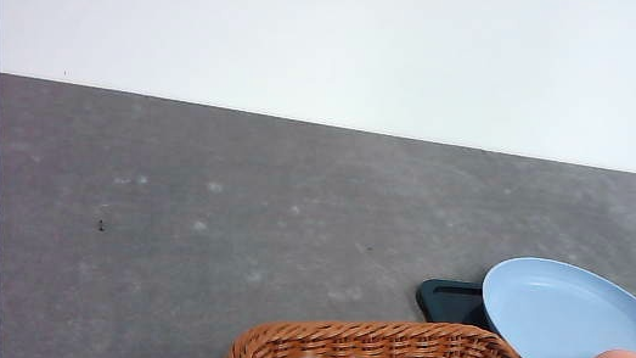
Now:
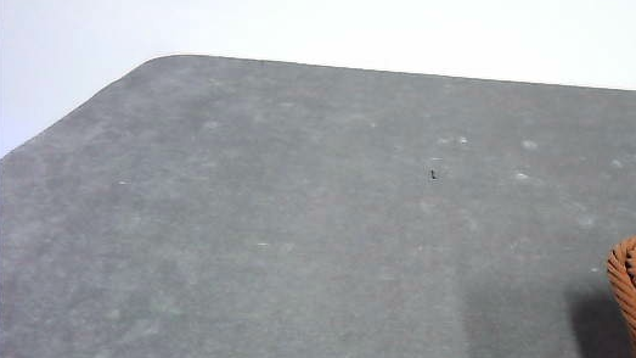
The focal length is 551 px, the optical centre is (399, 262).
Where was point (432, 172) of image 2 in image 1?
[100, 222]
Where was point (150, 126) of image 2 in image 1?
out of view
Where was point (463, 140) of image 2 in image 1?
[144, 181]
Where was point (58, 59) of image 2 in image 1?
out of view
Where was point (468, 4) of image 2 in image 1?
[156, 25]
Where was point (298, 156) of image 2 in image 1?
out of view
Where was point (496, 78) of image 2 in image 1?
[194, 101]
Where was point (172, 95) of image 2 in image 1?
out of view
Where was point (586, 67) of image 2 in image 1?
[283, 100]
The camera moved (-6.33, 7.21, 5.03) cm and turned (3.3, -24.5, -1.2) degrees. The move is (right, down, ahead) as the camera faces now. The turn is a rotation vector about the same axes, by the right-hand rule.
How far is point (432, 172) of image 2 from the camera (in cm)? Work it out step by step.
Same point in image 1: (100, 222)
Lens distortion: small
With the camera's turn undone = (100, 222) rotated by (-3.3, 24.5, 1.2) degrees = (361, 254)
Shift in y = 254 - 172 = 82 px
Pixels from centre = 254 - 262 = -8 px
Depth = (focal length · move down - pixels from centre · move ahead) / shift = (551 · 7.21 - (-8) · 5.03) / 82 = (3972.71 - (-40.24)) / 82 = 4012.95 / 82 = 48.9 cm
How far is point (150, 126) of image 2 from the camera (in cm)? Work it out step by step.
Same point in image 1: out of view, so can't triangulate
Depth ≈ 52.1 cm
